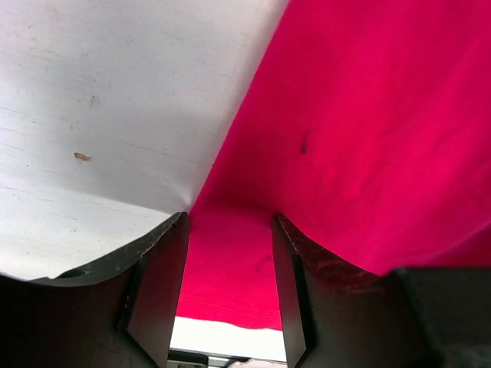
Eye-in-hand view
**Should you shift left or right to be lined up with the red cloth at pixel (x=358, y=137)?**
right

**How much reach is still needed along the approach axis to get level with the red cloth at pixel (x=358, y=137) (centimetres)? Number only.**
0.8

